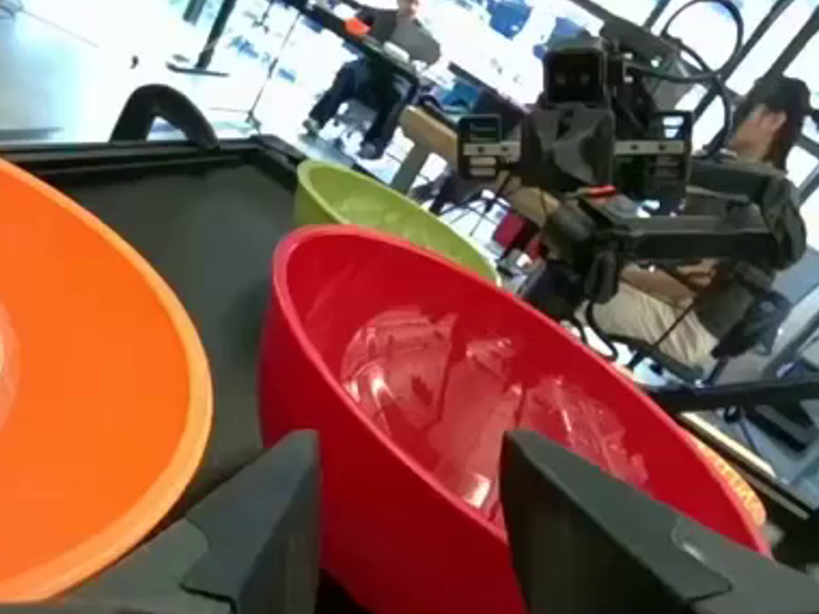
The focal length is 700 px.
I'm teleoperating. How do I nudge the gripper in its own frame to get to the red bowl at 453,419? Right by 2.0 in, down by 5.0 in and forward by 10.9 in.
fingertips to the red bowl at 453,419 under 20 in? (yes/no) Yes.
